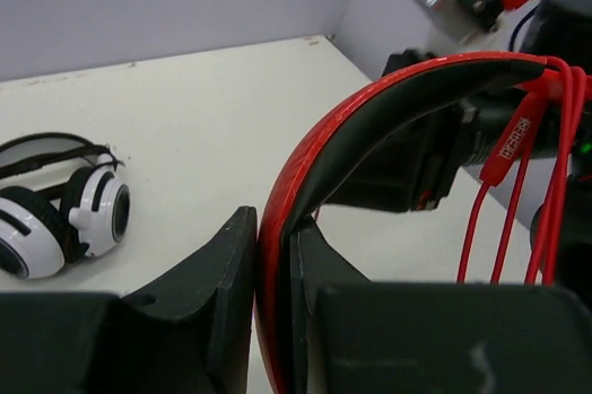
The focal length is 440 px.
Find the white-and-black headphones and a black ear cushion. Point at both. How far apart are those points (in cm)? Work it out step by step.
White-and-black headphones: pixel (29, 238), depth: about 41.1 cm
Black ear cushion: pixel (24, 197), depth: about 42.3 cm
Offset in the image plane: about 4.0 cm
Depth offset = 42.3 - 41.1 = 1.2 cm
Distance = sqrt(offset in the image plane^2 + depth offset^2) = sqrt(4.0^2 + 1.2^2) = 4.2 cm
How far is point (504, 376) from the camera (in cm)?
3.0
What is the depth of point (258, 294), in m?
0.12
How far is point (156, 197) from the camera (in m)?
0.58
